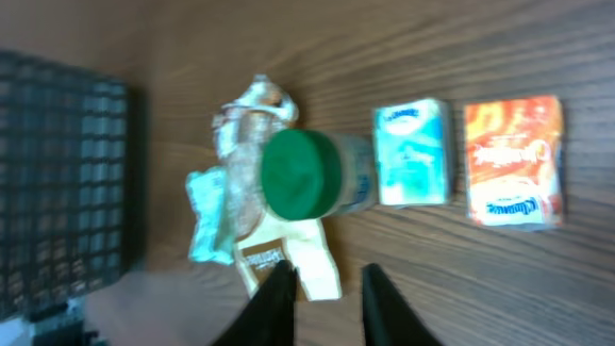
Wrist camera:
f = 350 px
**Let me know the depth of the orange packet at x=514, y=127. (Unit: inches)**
7.9

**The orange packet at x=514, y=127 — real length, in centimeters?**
7.4

